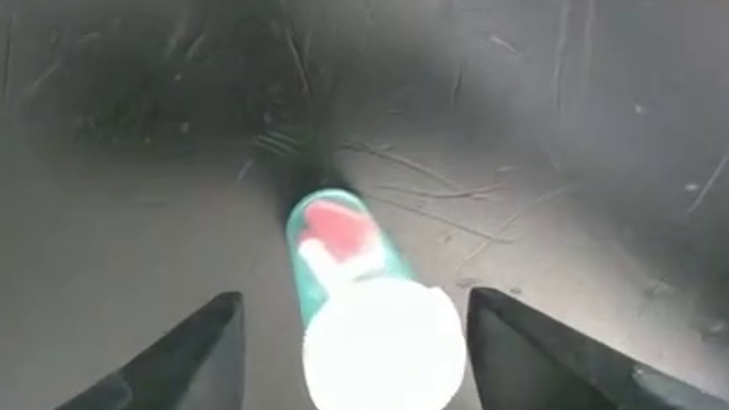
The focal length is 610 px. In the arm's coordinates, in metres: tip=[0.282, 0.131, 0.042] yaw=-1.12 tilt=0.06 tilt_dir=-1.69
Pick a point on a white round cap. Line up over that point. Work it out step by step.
White round cap: at (383, 342)
Where the gripper would land: (368, 322)
Error right in the picture ≈ -0.001 m
Error up in the picture ≈ 0.008 m (as if seen from straight overhead; perspective puts the point's pixel below the landing spot)
Picture right, in the arm's axes = (cos(yaw), sin(yaw)) = (cos(-1.12), sin(-1.12)) = (0.436, -0.900)
Picture up, in the arm's axes = (-sin(yaw), cos(yaw)) = (0.900, 0.436)
Move = error right * picture right + error up * picture up = -0.001 * (0.436, -0.900) + 0.008 * (0.900, 0.436) = (0.007, 0.004) m
New position = tip + move = (0.282, 0.131) + (0.007, 0.004) = (0.289, 0.135) m
Distance to move = sqrt(0.007^2 + 0.004^2) = 0.008 m
Already lined up (within 0.02 m)? 0.008 < 0.02, so yes
